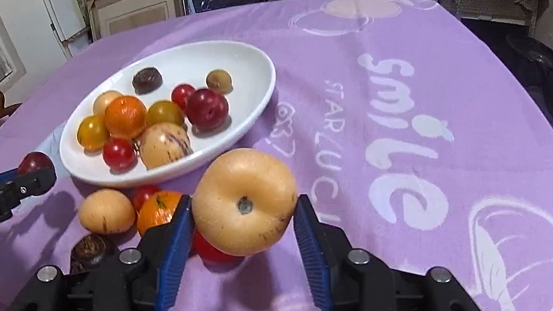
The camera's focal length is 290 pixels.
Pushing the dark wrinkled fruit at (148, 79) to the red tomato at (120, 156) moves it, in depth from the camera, closer
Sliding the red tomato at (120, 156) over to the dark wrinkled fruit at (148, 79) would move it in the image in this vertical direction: up.
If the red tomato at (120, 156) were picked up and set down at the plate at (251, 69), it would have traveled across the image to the right.
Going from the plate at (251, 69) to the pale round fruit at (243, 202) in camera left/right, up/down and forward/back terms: 1cm to the left, 10cm down and 21cm back.
